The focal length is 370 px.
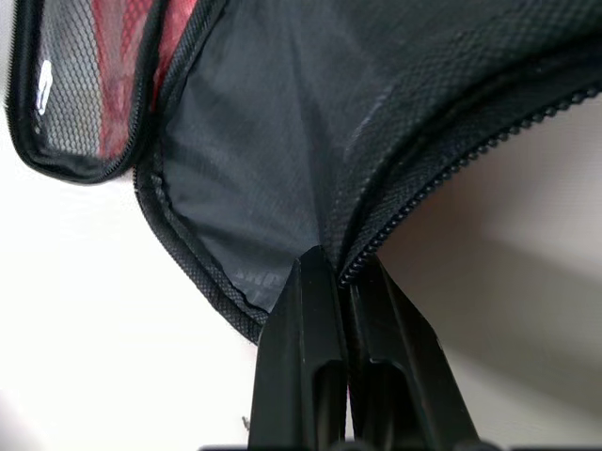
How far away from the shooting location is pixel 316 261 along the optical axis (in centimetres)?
7.6

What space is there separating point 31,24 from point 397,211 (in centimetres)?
21.0

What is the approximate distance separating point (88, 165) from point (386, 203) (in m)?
0.15

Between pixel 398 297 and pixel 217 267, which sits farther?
pixel 217 267

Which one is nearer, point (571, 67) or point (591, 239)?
point (571, 67)

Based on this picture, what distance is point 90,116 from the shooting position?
0.17 m

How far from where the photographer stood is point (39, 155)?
18.2 centimetres

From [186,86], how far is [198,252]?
65 millimetres

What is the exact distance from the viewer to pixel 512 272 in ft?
0.31

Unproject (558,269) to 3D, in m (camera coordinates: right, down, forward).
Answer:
(0.066, 0.011, 0.093)

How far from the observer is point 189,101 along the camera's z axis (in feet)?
0.46

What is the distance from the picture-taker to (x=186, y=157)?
0.14 m

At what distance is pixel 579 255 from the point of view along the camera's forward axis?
0.300ft

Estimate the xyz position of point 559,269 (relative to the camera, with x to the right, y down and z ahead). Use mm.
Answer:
(67, 11, 93)

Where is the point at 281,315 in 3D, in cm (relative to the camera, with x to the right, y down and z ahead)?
(-0.3, 1.7, 6.9)

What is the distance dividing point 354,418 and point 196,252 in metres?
0.08

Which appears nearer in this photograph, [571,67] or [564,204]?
[571,67]

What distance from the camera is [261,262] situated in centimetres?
11.4

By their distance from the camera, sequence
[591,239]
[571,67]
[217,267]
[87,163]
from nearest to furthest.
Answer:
[571,67], [591,239], [217,267], [87,163]

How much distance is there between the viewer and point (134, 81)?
145 mm

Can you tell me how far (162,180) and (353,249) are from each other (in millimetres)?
101

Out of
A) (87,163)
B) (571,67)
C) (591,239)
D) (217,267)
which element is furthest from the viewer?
(87,163)

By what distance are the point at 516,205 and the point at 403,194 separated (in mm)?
47
